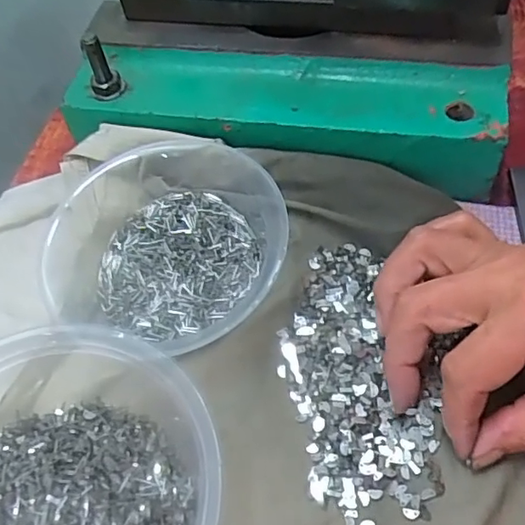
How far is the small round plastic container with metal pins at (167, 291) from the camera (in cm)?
29.6
